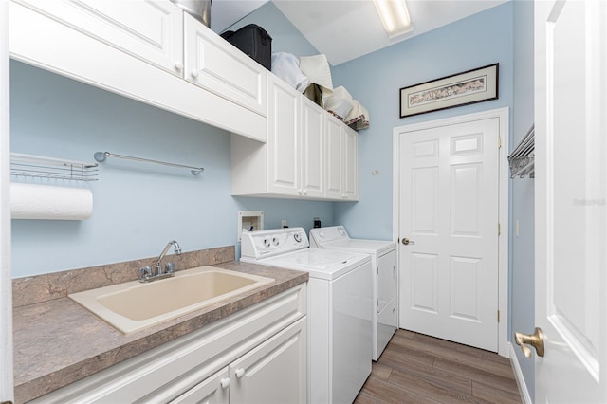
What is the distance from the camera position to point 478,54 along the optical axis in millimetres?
2400

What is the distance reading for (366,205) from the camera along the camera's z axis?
9.76 ft

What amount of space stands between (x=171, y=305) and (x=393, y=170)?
2.41 m

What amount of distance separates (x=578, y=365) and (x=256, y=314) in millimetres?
1017

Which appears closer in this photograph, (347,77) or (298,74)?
(298,74)

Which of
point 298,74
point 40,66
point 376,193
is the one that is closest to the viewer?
point 40,66

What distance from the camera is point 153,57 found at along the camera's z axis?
1063 millimetres

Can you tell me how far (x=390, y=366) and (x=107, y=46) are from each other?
2.66 m

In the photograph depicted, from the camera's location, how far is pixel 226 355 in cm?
100

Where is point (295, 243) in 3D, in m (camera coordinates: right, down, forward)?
(-0.07, 0.35, 2.16)

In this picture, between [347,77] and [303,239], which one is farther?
[347,77]

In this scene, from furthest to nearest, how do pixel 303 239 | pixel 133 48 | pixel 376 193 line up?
pixel 376 193 → pixel 303 239 → pixel 133 48

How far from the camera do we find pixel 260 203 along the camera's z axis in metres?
2.14

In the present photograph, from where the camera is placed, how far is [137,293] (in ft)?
3.94

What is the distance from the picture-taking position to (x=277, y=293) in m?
1.27

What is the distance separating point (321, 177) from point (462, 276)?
65.4 inches

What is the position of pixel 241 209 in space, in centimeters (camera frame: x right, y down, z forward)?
(-48, 6, 195)

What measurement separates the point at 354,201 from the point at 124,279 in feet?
7.76

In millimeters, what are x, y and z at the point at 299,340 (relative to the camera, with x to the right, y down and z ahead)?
(-24, 781, 1418)

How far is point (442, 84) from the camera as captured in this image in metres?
2.55

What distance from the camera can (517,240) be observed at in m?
2.01

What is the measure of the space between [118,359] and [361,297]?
1.49 m

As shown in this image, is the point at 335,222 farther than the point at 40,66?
Yes
